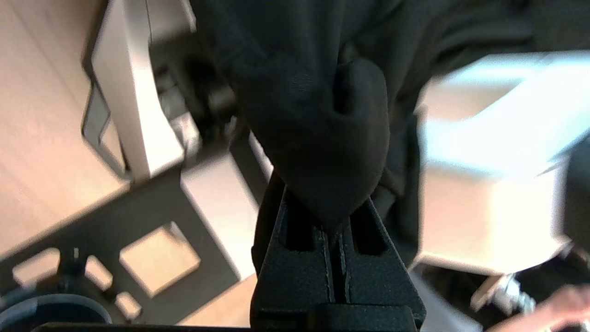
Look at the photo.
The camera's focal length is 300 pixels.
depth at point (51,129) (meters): 0.677
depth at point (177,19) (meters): 0.478
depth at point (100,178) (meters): 0.780
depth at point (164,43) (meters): 0.487
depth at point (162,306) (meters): 0.299
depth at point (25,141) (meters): 0.660
